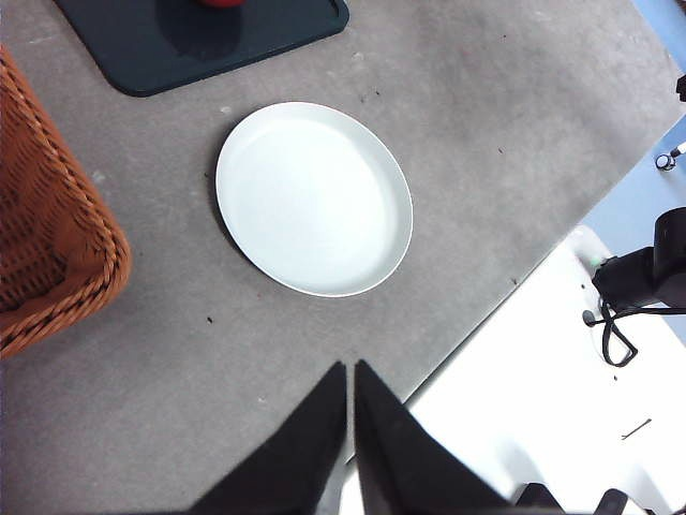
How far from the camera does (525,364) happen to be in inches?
19.45

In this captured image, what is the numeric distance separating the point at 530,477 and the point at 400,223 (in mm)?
265

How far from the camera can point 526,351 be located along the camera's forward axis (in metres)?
0.500

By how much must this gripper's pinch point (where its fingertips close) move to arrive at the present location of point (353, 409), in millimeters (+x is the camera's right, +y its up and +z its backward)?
(1, -94, -276)

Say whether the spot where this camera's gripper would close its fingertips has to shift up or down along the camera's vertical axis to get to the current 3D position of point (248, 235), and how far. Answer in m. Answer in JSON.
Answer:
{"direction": "up", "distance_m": 0.048}

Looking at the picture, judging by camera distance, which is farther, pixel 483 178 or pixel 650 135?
pixel 650 135

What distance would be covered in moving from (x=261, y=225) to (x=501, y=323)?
0.860 feet

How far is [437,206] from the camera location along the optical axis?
513 millimetres

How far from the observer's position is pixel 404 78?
551 millimetres

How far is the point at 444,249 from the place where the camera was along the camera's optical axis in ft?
1.633

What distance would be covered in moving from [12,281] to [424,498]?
35.1cm

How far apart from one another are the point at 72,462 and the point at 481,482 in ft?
1.070

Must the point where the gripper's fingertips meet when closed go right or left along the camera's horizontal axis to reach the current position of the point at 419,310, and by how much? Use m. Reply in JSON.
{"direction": "right", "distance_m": 0.064}

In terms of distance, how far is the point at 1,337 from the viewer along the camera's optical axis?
10.35 inches

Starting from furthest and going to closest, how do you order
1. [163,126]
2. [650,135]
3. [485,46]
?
1. [650,135]
2. [485,46]
3. [163,126]

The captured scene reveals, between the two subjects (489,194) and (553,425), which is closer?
(553,425)

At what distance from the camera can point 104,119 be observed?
1.277 ft

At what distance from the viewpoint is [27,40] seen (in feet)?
1.253

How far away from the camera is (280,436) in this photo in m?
0.086

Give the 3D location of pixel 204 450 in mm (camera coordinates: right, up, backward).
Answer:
(-104, -136, -347)

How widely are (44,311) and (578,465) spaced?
1.570 feet

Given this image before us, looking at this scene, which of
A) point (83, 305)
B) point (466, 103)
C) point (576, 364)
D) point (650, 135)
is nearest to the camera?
point (83, 305)

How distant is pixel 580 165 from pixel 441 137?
8.60 inches

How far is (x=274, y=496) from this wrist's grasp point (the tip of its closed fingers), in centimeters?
5.5

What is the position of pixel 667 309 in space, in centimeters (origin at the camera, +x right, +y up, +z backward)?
(33.7, -5.5, -52.2)

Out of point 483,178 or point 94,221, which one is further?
point 483,178

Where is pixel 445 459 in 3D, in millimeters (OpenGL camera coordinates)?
(15, -32, -78)
